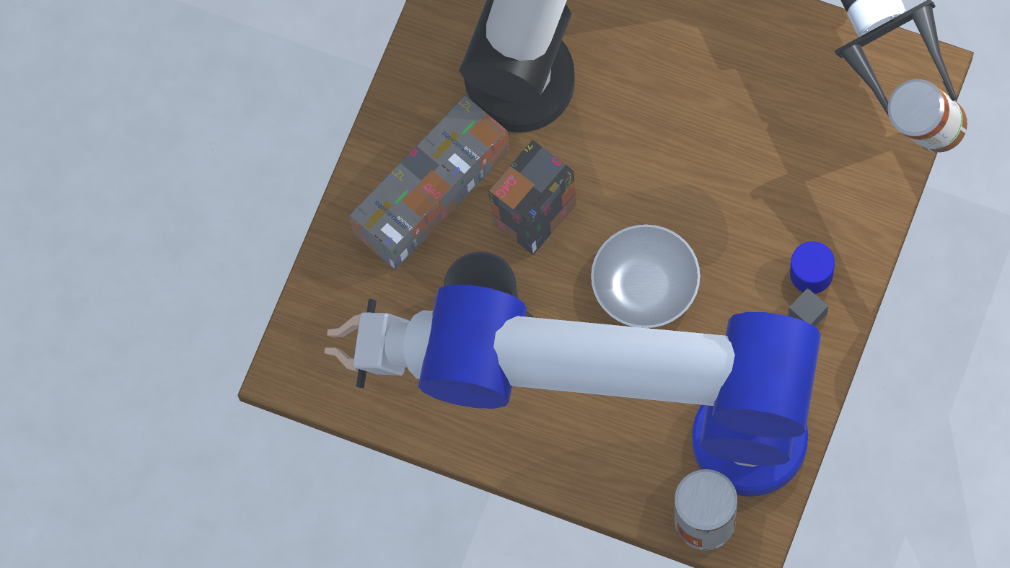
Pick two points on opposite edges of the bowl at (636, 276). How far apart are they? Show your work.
Actual span: about 13.3 cm
Endpoints: (591, 276), (699, 276)
Span in pixels = 699 - 591 = 108 px
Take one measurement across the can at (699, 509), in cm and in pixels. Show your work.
Actual span: about 7.2 cm
Endpoints: (674, 509), (736, 509)
Span in pixels = 736 - 674 = 62 px
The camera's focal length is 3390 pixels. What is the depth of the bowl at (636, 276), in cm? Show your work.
Depth = focal length * actual span / span in pixels = 3390 * 13.3 / 108 = 417.5 cm
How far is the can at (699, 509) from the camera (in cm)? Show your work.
Depth = focal length * actual span / span in pixels = 3390 * 7.2 / 62 = 393.7 cm
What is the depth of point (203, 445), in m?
5.106
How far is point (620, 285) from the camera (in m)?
4.201
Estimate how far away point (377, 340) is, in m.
3.981
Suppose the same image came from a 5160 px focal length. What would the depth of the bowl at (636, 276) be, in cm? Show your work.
Depth = focal length * actual span / span in pixels = 5160 * 13.3 / 108 = 635.4 cm
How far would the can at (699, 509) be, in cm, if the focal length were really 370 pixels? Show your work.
Depth = focal length * actual span / span in pixels = 370 * 7.2 / 62 = 43.0 cm
